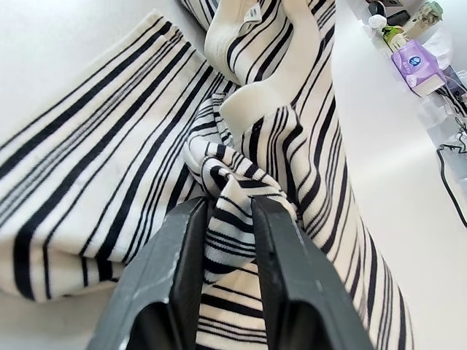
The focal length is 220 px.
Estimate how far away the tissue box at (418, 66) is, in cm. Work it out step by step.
True span ~ 15.0 cm
Opposite edges: (405, 45), (434, 90)
Apparent span = sqrt((434 - 405)**2 + (90 - 45)**2) = 54 px
Depth = focal length * true span / apparent span = 220 * 15.0 / 54 = 61.1 cm
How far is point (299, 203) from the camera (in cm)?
10.8
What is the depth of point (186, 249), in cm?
6.4
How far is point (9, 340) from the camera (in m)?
0.068
